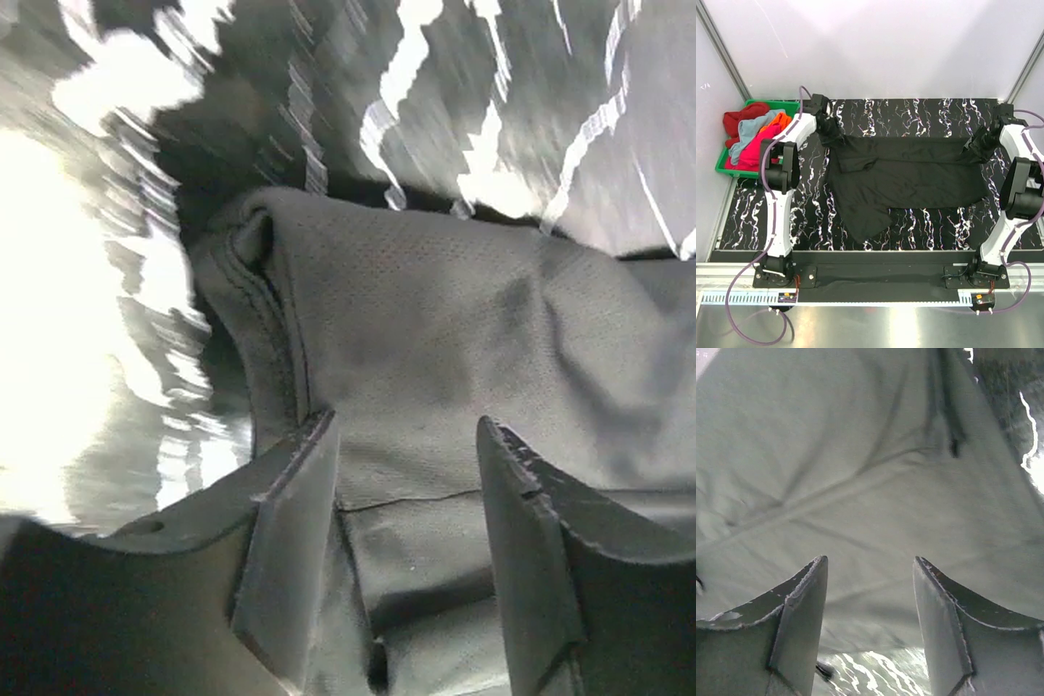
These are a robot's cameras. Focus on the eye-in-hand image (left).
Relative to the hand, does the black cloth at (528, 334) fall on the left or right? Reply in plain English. Right, that's it.
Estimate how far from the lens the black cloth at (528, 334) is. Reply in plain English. Estimated at 15.7 centimeters.
